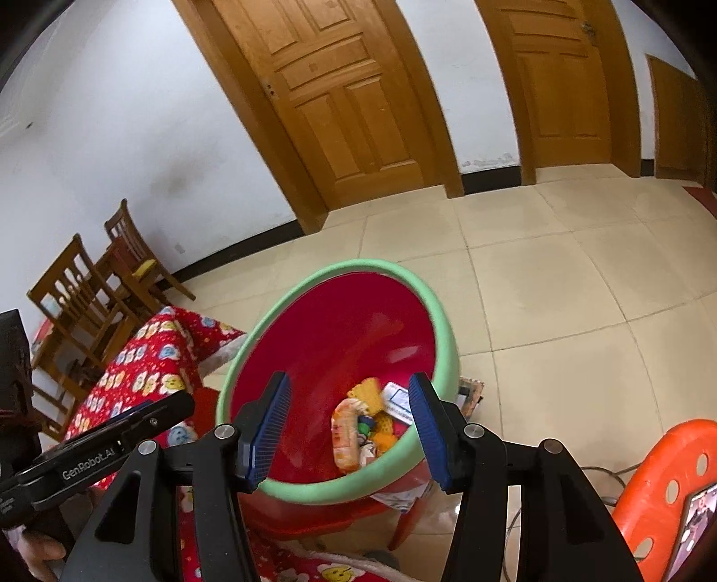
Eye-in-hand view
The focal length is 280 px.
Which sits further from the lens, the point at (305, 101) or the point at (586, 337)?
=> point at (305, 101)
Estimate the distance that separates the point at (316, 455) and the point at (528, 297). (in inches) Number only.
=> 31.5
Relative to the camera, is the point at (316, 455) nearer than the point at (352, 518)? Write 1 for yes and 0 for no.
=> 0
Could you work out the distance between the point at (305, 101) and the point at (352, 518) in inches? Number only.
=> 69.2
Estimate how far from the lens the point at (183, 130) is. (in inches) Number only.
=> 46.9
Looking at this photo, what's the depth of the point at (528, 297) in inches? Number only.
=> 30.7
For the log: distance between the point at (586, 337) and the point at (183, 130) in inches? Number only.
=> 84.2
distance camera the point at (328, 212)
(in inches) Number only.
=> 70.9
